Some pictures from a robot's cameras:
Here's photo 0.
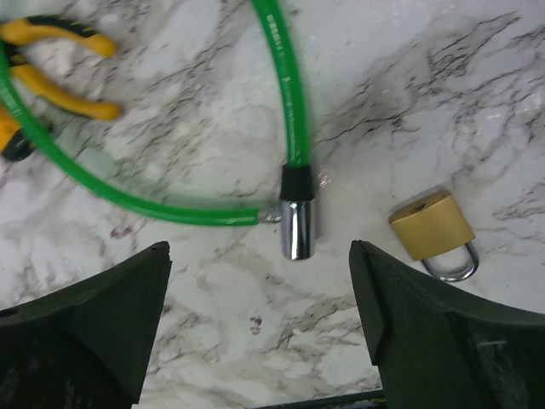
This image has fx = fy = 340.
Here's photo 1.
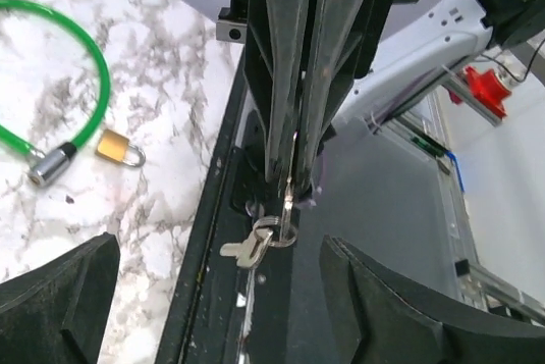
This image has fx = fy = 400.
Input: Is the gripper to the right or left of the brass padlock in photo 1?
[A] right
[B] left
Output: A
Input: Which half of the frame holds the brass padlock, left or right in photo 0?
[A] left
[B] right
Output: B
